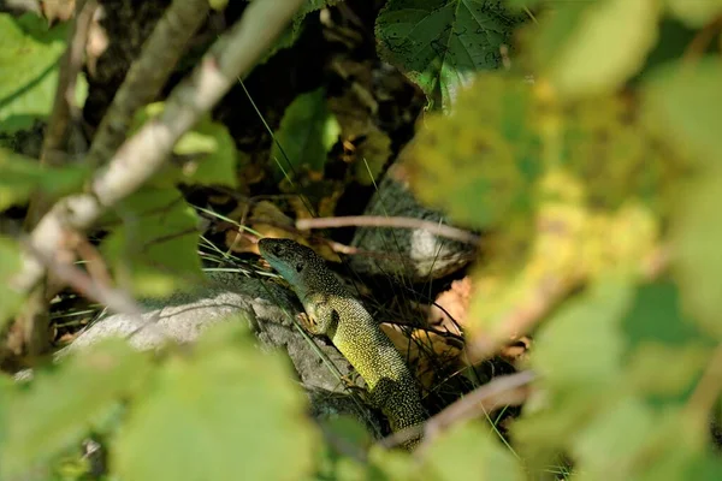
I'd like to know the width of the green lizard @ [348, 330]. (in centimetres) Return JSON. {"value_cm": 2.3}
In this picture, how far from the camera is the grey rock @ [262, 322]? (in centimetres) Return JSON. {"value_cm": 50.8}
